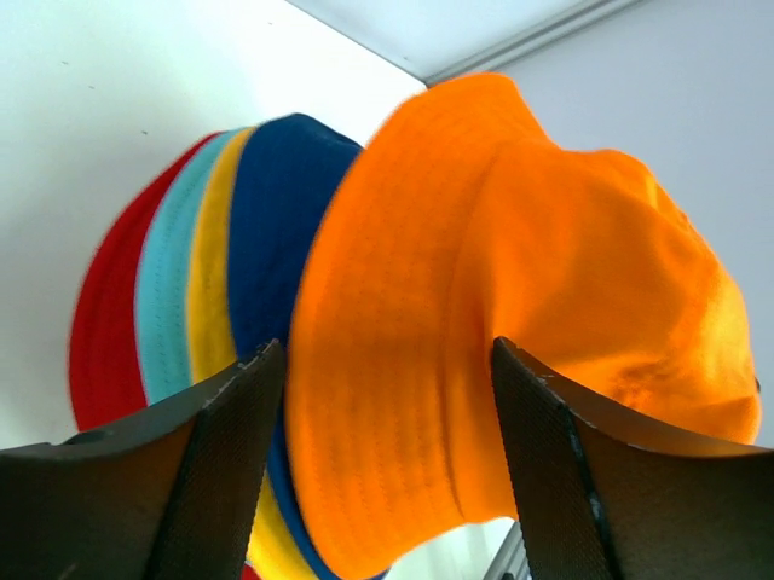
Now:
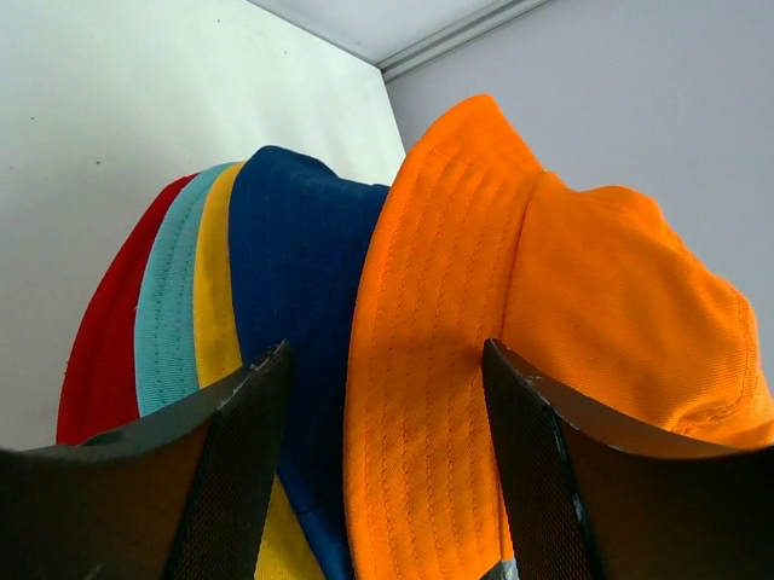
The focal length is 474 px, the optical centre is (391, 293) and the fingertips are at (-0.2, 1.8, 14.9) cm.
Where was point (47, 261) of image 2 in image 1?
[88, 212]
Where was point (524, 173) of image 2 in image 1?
[516, 131]
